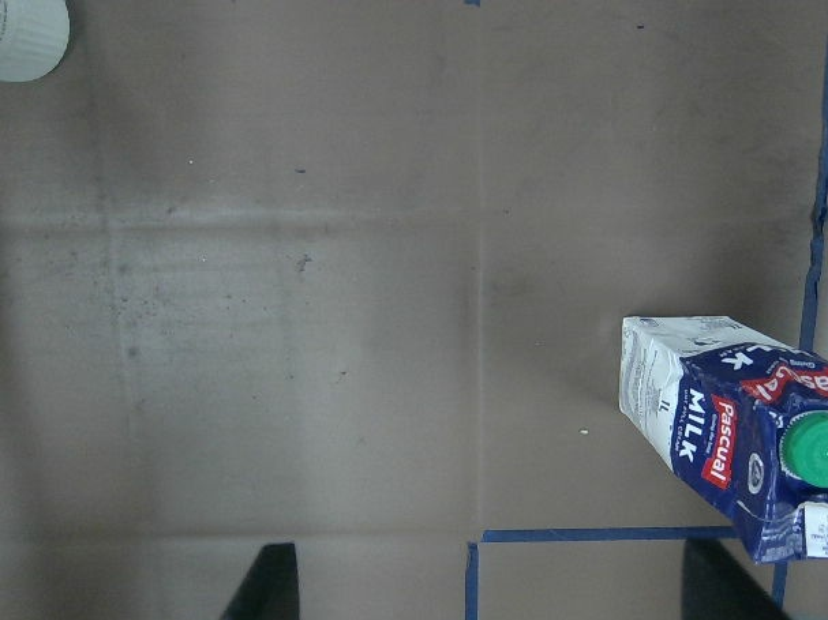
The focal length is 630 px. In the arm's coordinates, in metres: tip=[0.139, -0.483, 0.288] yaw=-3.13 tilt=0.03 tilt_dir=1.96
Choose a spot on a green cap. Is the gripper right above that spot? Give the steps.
Green cap: at (825, 450)
Going straight down, the gripper lands at: (455, 357)
Gap right in the image: about 0.149 m
Gap up in the image: about -0.011 m
Image right, in the arm's axes = (cos(yaw), sin(yaw)) = (cos(-3.13), sin(-3.13)) = (-1.000, -0.012)
Image up, in the arm's axes = (-sin(yaw), cos(yaw)) = (0.012, -1.000)
Move = gap right * image right + gap up * image up = 0.149 * (-1.000, -0.012) + (-0.011) * (0.012, -1.000) = (-0.149, 0.009) m
New position = tip + move = (0.139, -0.483) + (-0.149, 0.009) = (-0.010, -0.474) m
Length of the move = sqrt((-0.149)^2 + 0.009^2) = 0.149 m
Lined up (within 0.02 m)? 0.149 >= 0.02, so no
